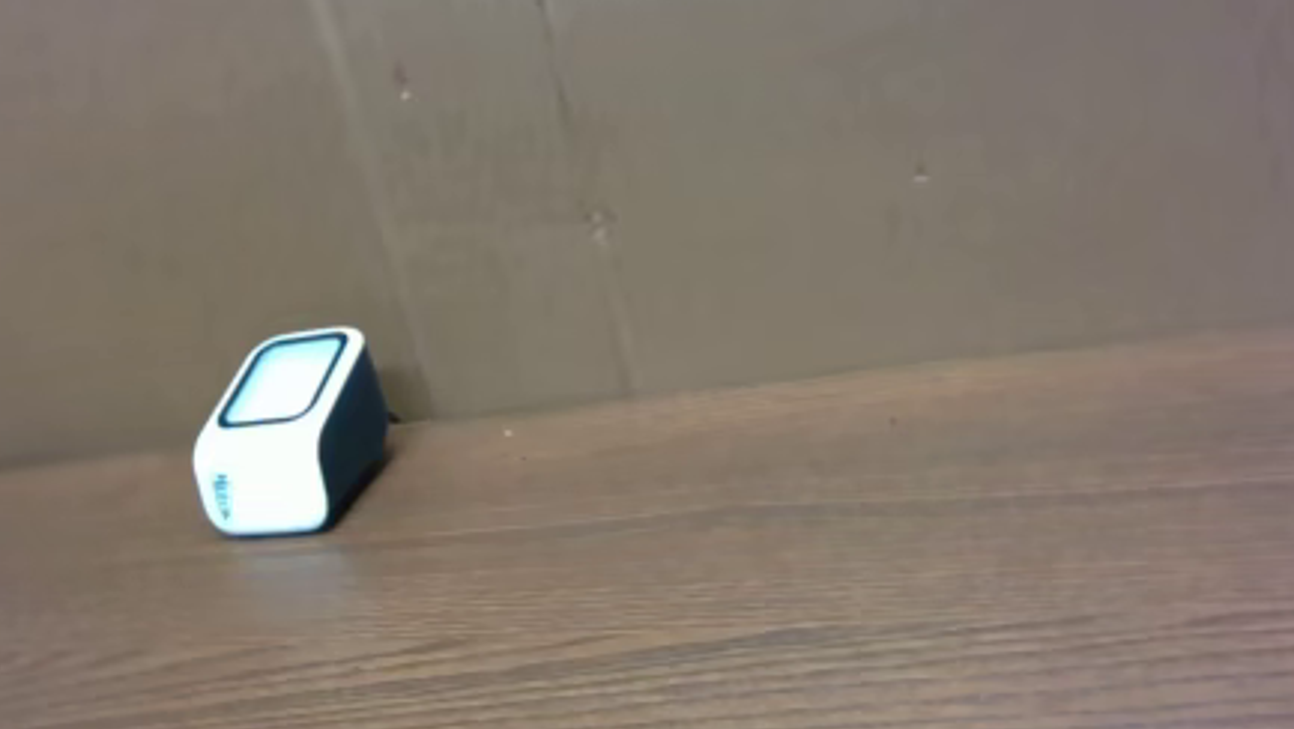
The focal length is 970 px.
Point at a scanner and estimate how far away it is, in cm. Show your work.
Location: (282, 431)
Opposite edges: (196, 451), (391, 419)
Size in the image = √((391 − 196)² + (451 − 419)²) = 198 px
Physical size ≈ 12.4 cm
Distance = focal length × physical size ÷ size in the image = 970 × 12.4 ÷ 198 = 60.7 cm
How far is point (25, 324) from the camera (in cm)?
78.0
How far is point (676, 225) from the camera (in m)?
0.597
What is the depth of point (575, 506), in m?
0.540
